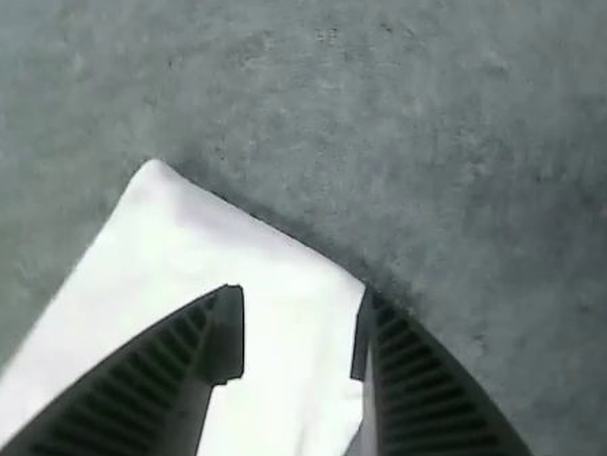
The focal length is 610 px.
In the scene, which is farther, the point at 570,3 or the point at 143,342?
the point at 570,3

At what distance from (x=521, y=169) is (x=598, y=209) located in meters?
0.04

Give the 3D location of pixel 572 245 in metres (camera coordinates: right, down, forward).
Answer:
(0.114, 0.007, 0.267)

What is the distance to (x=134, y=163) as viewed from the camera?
29.6 centimetres

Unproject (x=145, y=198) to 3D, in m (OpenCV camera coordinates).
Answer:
(-0.071, -0.013, 0.273)

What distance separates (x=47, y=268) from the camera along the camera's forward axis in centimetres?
29.1

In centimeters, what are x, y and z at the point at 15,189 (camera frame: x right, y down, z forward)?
(-14.2, -1.9, 30.0)

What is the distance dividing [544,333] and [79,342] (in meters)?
0.20

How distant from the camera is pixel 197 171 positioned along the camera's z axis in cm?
29.2

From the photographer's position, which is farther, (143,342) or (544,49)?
(544,49)

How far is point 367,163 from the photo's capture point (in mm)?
284

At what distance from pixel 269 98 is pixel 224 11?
54 mm

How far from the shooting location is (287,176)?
0.941 ft

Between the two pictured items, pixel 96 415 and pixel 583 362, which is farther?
pixel 583 362

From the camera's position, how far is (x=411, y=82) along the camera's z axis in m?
0.29

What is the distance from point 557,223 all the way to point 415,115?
0.08 m

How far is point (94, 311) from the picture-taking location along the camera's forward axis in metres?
0.28

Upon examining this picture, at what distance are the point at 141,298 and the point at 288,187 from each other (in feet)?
0.27

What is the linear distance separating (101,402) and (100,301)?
191 millimetres

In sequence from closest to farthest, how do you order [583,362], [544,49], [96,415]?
[96,415] → [583,362] → [544,49]

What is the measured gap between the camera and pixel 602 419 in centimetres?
25.1

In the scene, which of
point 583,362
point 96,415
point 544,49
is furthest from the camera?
point 544,49

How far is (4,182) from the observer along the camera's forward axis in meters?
0.30
